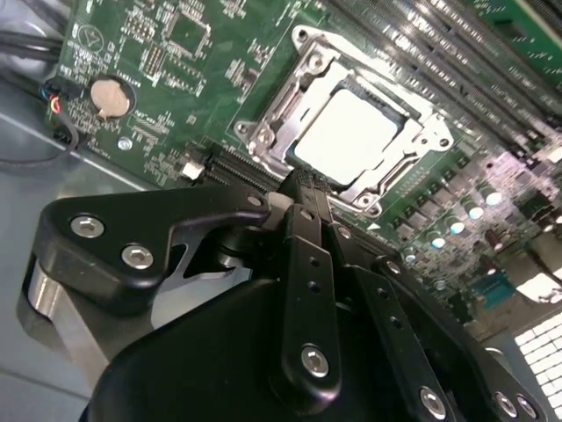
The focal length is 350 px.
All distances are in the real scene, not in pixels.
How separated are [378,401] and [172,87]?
0.551 ft

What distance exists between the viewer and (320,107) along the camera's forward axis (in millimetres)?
174

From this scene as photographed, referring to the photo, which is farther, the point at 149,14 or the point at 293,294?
the point at 149,14

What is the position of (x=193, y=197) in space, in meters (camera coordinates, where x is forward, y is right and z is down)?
(0.097, -0.024, -0.003)

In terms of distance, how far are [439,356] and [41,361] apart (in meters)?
0.129

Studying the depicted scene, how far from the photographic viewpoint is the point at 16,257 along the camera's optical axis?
14.0 cm

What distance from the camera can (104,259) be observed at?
0.066 meters

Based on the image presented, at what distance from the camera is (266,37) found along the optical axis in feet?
0.535

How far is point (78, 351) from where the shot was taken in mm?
67

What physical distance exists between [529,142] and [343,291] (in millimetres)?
145

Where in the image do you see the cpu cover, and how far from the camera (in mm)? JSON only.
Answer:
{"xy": [428, 141], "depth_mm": 181}

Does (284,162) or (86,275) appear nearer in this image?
(86,275)

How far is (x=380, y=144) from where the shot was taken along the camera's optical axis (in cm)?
18.3

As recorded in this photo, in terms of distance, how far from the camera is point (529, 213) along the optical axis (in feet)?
0.670

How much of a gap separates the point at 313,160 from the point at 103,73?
11.8cm

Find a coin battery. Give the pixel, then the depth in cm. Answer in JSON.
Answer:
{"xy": [111, 94], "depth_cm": 17.7}

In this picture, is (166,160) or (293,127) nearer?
(293,127)

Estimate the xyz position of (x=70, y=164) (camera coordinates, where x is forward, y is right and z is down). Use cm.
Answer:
(19.1, -11.6, -2.5)

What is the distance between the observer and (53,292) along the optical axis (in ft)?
0.230
